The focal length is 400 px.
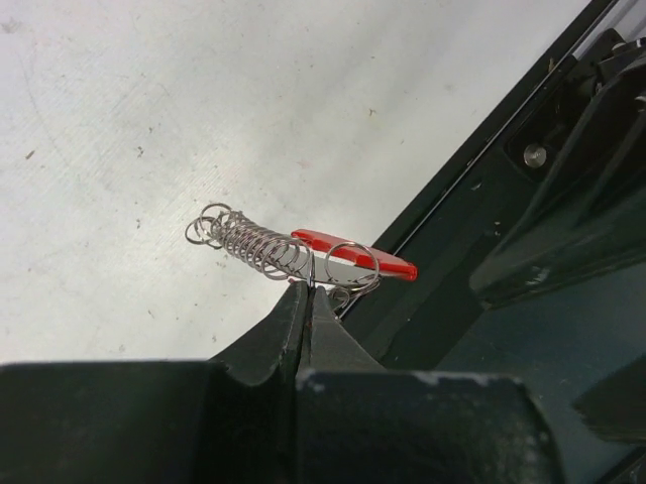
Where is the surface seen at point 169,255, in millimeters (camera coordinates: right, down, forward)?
(-171, 10, 446)

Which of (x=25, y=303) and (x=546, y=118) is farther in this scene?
(x=546, y=118)

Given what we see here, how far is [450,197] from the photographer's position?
484 mm

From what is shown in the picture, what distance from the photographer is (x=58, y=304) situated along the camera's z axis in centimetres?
43.6

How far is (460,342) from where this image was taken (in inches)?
19.82

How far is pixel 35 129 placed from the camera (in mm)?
417

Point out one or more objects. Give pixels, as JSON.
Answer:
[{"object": "keyring", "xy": [355, 254]}]

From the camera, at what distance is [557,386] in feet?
1.73

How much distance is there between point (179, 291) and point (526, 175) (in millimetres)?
443

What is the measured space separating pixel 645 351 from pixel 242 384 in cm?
69.0

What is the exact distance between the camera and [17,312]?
432 mm

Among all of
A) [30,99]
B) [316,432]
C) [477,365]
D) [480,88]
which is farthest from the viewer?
[477,365]

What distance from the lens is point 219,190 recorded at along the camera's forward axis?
1.464 feet

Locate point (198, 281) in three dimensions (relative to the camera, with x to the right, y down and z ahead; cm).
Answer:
(-14.0, 4.0, 45.3)

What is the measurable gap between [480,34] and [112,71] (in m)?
0.42

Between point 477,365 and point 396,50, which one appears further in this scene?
point 477,365

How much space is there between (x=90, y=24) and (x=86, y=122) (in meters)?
0.10

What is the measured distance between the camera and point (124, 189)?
1.421 feet
